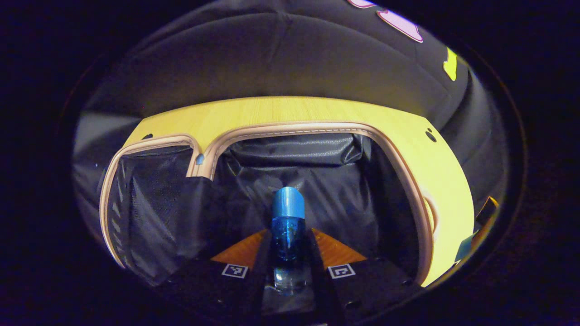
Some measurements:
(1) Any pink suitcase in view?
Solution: no
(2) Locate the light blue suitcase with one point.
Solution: can't see any light blue suitcase
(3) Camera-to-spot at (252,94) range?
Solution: approx. 313 mm
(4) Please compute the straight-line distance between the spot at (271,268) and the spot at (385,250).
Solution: approx. 162 mm
